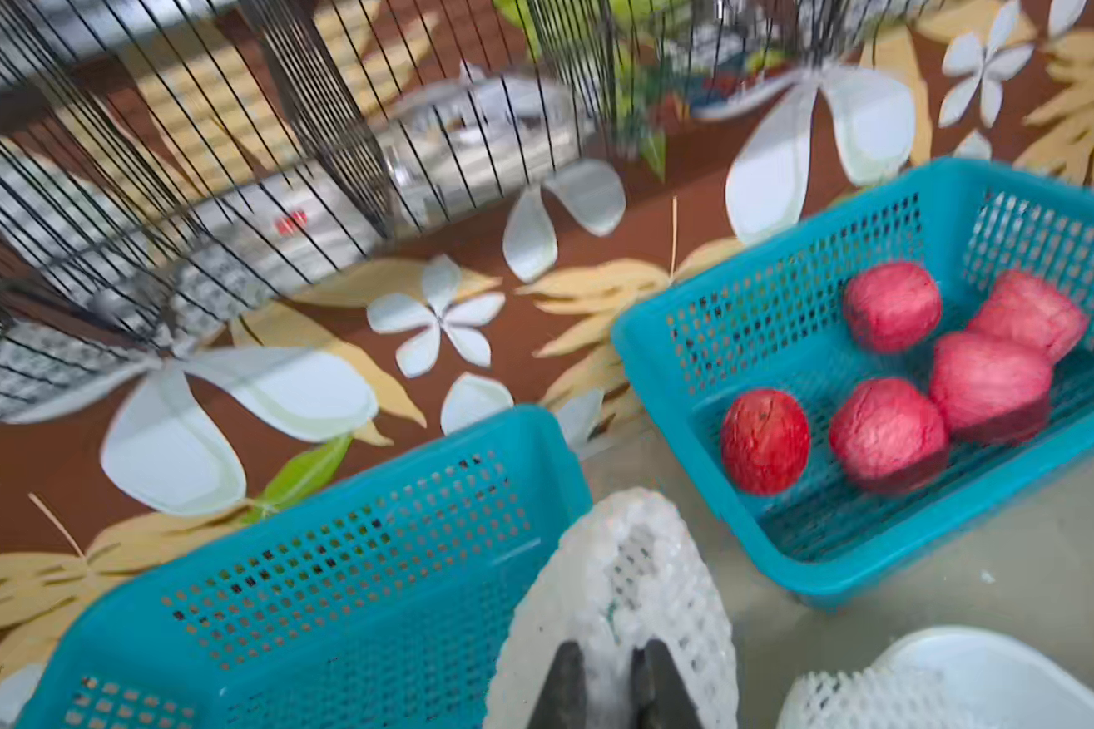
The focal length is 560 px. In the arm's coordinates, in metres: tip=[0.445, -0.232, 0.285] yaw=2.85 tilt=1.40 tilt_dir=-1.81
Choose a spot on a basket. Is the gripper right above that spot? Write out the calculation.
Basket: pixel (297, 537)
Going straight down, the gripper lands at: (609, 673)
Error right in the image ≈ -0.272 m
Error up in the image ≈ 0.198 m
Image right, in the arm's axes = (cos(yaw), sin(yaw)) = (cos(2.85), sin(2.85)) = (-0.958, 0.287)
Image up, in the arm's axes = (-sin(yaw), cos(yaw)) = (-0.287, -0.958)
Move = error right × image right + error up × image up = -0.272 × (-0.958, 0.287) + 0.198 × (-0.287, -0.958) = (0.204, -0.268) m
New position = tip + move = (0.445, -0.232) + (0.204, -0.268) = (0.649, -0.500) m
Length of the move = √(0.204² + (-0.268)²) = 0.337 m
Lined up (within 0.02 m)? 0.337 ≥ 0.02, so no
